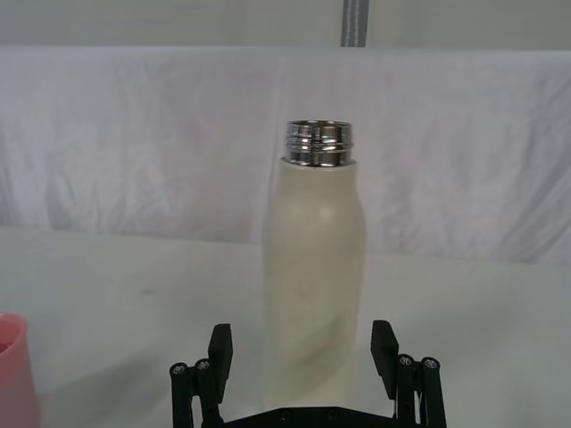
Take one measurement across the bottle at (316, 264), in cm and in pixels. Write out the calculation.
Actual size ≈ 6.2 cm
Opposite edges: (263, 264), (363, 264)
Size in the image = 363 - 263 = 100 px
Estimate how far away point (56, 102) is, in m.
0.610
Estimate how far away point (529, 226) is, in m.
0.580
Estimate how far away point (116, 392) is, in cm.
29.6
